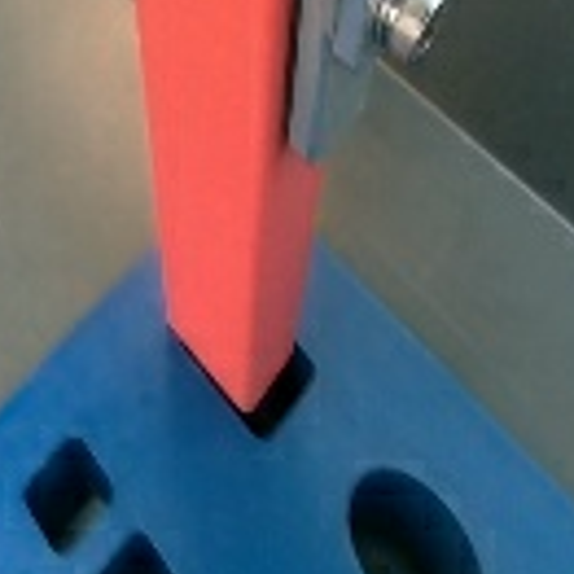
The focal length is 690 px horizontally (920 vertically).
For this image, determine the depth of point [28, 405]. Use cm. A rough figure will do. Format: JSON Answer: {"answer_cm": 23}
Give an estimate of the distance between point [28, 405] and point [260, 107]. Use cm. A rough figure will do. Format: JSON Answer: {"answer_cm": 14}
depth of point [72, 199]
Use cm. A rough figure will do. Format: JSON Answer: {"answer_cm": 32}
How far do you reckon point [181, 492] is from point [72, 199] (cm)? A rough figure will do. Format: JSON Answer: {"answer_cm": 14}
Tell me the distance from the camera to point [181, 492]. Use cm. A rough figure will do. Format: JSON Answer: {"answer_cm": 22}
